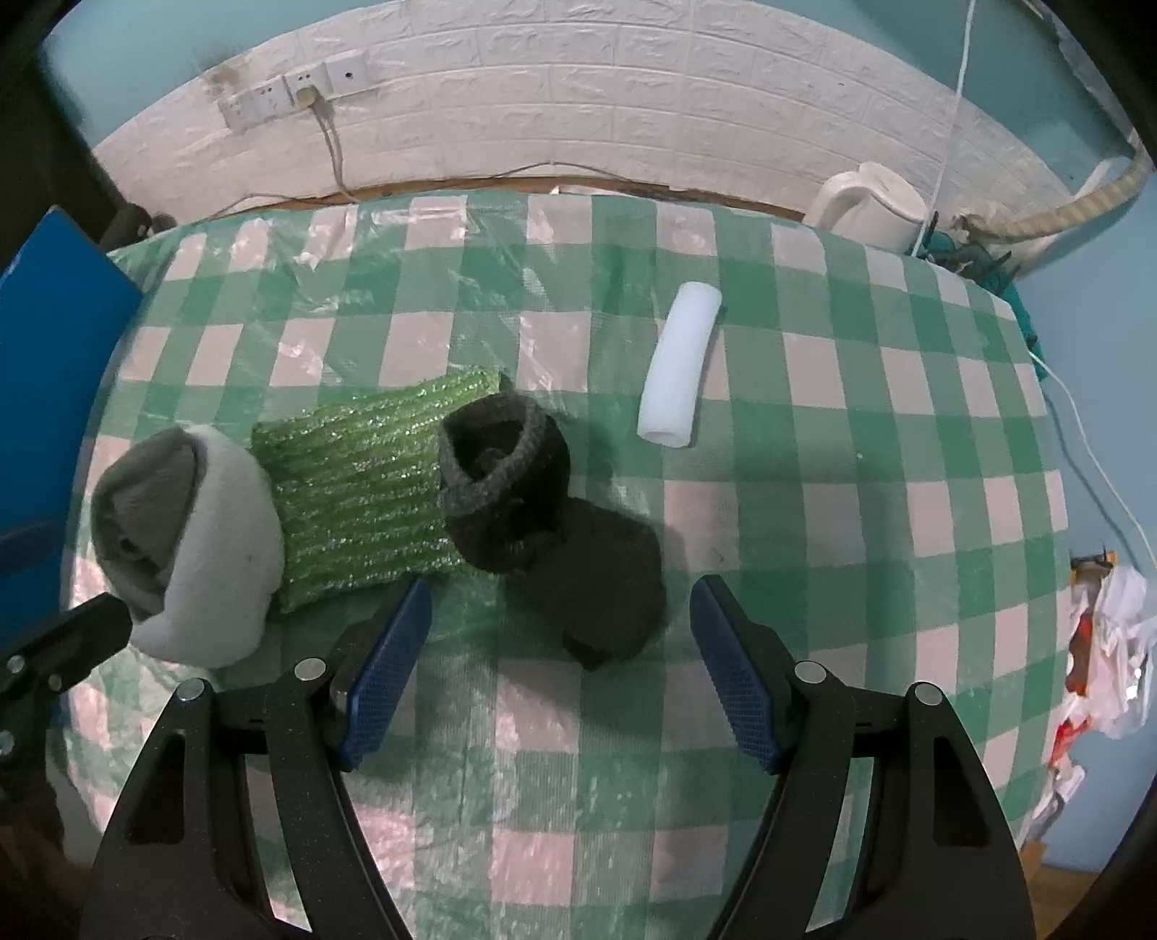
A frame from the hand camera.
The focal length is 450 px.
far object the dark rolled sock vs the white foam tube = white foam tube
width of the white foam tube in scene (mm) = 22
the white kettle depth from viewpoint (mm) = 398
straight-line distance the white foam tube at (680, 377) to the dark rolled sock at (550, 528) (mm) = 80
